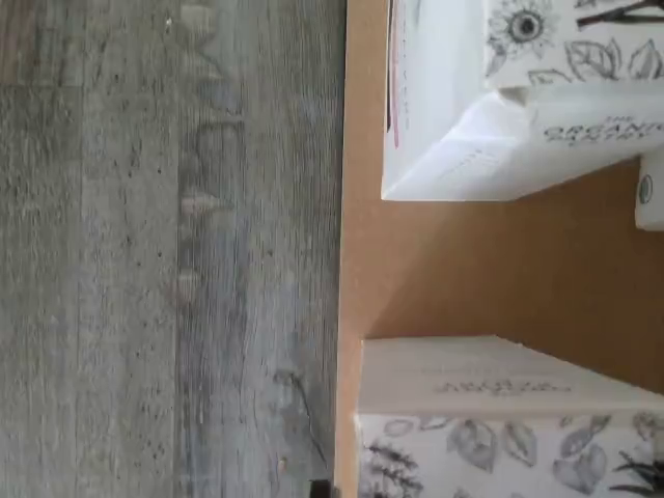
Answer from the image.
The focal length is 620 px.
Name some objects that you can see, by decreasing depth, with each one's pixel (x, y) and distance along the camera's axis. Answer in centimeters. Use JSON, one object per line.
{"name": "brown cardboard sheet", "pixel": [566, 272], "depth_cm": 30.8}
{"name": "white floral box", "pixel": [529, 43], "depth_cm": 12.4}

